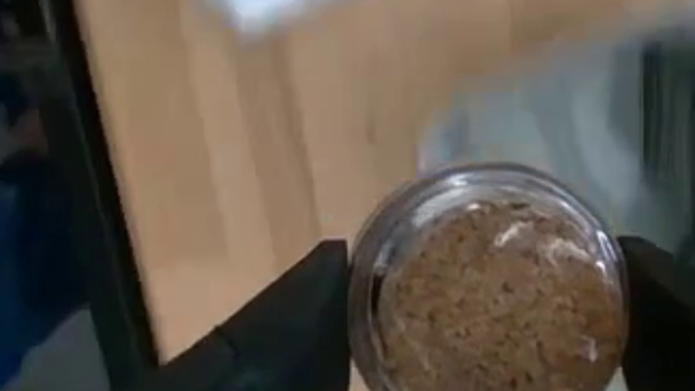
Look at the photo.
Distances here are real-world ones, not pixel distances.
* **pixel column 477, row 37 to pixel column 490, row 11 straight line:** 12 millimeters
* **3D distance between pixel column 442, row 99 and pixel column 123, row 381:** 215 millimeters
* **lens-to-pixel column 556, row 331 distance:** 88 millimeters
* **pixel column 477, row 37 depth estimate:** 282 millimeters
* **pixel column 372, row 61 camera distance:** 296 millimeters
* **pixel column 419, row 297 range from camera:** 88 millimeters
